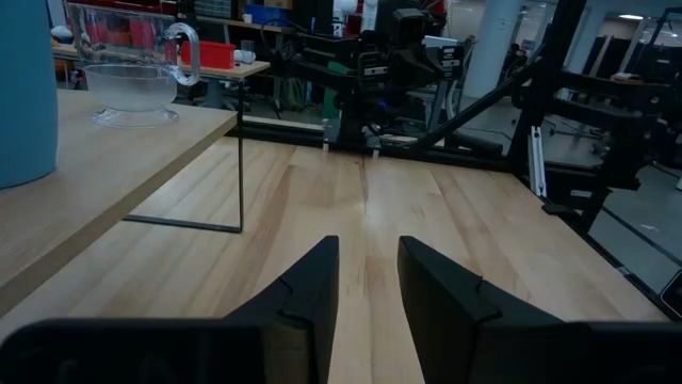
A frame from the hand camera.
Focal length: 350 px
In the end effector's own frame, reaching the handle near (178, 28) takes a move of 14.0 cm left, 8.6 cm up and 19.9 cm forward.
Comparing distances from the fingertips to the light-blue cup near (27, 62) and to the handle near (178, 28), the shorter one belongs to the light-blue cup.
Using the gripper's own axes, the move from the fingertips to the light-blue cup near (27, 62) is 15.7 cm left, 5.9 cm up and 7.3 cm forward.
